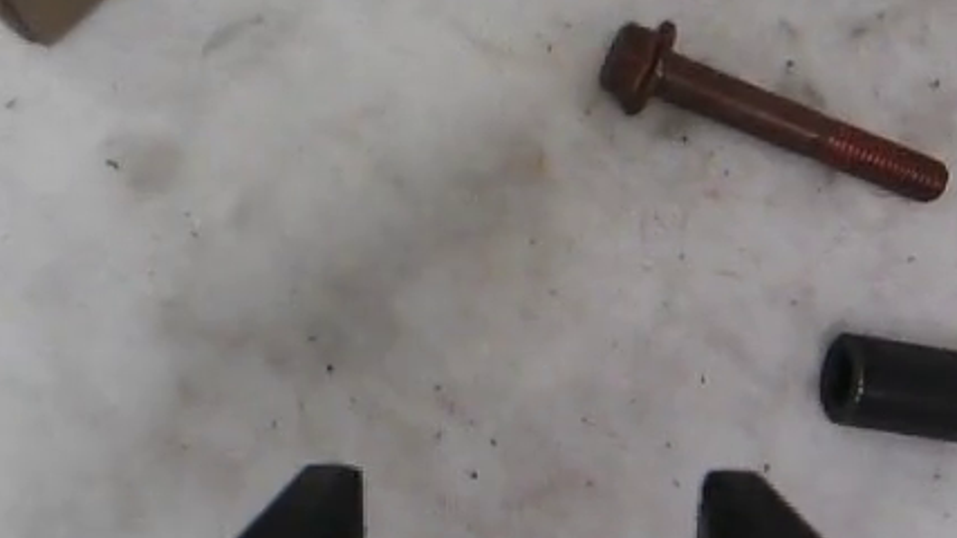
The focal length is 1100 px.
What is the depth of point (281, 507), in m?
0.103
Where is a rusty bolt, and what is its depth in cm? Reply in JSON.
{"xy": [767, 113], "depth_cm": 22.1}
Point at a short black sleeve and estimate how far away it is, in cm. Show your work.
Pixel: (924, 388)
Endpoints: (917, 435), (931, 346)
Apparent size = √((931 − 917)² + (435 − 346)²) = 90 px
Physical size ≈ 1.7 cm
Distance = focal length × physical size / apparent size = 1100 × 1.7 / 90 = 20.8 cm
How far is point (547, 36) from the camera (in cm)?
22.8
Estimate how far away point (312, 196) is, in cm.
21.3
